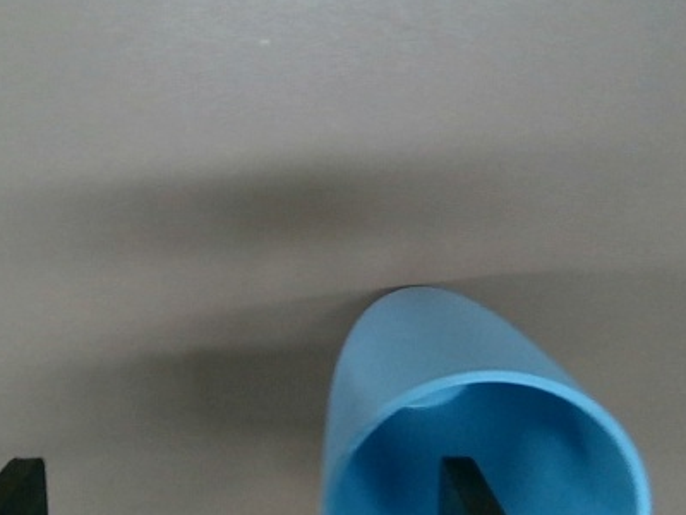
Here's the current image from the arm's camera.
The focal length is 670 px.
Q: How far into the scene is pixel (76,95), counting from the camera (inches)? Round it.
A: Roughly 9 in.
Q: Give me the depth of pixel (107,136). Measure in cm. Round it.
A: Roughly 23 cm.
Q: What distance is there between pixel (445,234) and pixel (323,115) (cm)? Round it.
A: Roughly 6 cm.
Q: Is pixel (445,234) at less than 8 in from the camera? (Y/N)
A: N.
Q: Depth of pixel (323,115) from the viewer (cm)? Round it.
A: Roughly 23 cm.
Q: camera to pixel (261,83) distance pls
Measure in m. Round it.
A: Roughly 0.23 m.
